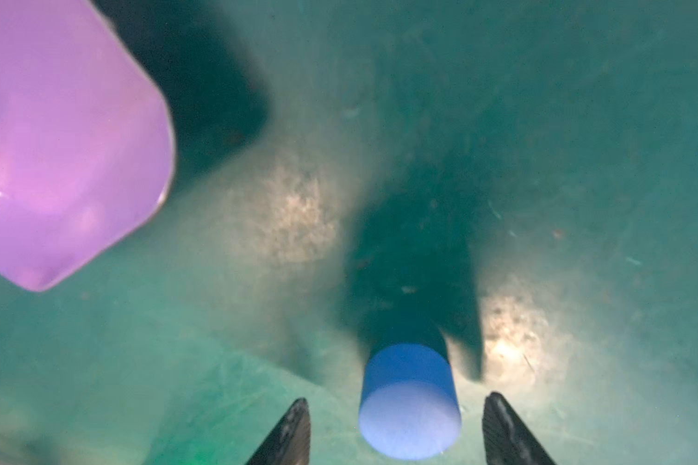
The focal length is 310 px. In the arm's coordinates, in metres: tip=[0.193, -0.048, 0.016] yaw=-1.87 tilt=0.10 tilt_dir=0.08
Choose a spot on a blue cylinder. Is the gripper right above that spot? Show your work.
Blue cylinder: pixel (408, 401)
Where the gripper would land: (391, 412)
Gap right in the image ≈ 0.005 m
Gap up in the image ≈ 0.011 m
Image right, in the arm's axes = (cos(yaw), sin(yaw)) = (cos(-1.87), sin(-1.87)) = (-0.295, -0.956)
Image up, in the arm's axes = (-sin(yaw), cos(yaw)) = (0.956, -0.295)
Move = gap right × image right + gap up × image up = 0.005 × (-0.295, -0.956) + 0.011 × (0.956, -0.295) = (0.009, -0.008) m
New position = tip + move = (0.193, -0.048) + (0.009, -0.008) = (0.202, -0.056) m
Distance to move = √(0.009² + (-0.008)²) = 0.012 m
Lined up (within 0.02 m)? 0.012 < 0.02, so yes
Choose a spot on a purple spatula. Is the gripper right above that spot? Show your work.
Purple spatula: pixel (52, 118)
Where the gripper would land: (391, 412)
Gap right in the image ≈ -0.082 m
Gap up in the image ≈ 0.079 m
Image right, in the arm's axes = (cos(yaw), sin(yaw)) = (cos(-1.87), sin(-1.87)) = (-0.295, -0.956)
Image up, in the arm's axes = (-sin(yaw), cos(yaw)) = (0.956, -0.295)
Move = gap right × image right + gap up × image up = -0.082 × (-0.295, -0.956) + 0.079 × (0.956, -0.295) = (0.100, 0.055) m
New position = tip + move = (0.193, -0.048) + (0.100, 0.055) = (0.293, 0.007) m
Distance to move = √(0.100² + 0.055²) = 0.114 m
Lined up (within 0.02 m)? 0.114 ≥ 0.02, so no
